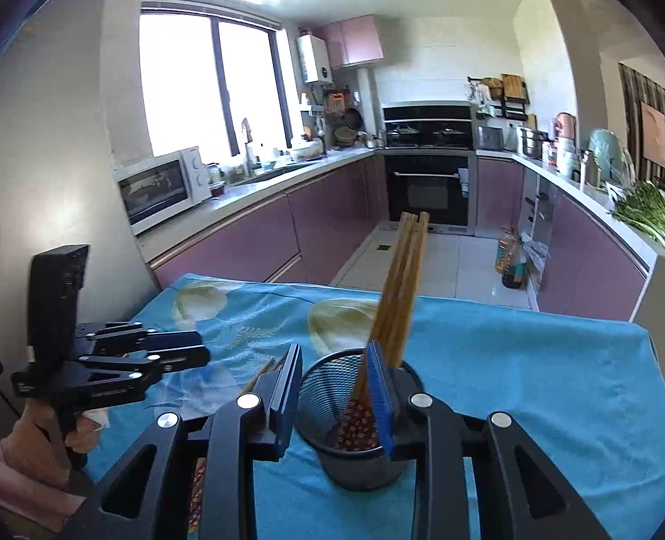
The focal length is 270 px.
In this image, the depth of the spot at (259, 192) is roughly 102.5 cm.
The range from the camera to the spot at (267, 241) is 110.3 cm.
The distance from the camera to the spot at (361, 322) is 35.1 cm.
The distance from the camera to the spot at (382, 428) is 7.3 cm.
When the spot at (412, 248) and the spot at (413, 212) are compared by camera distance, the farther is the spot at (413, 212).
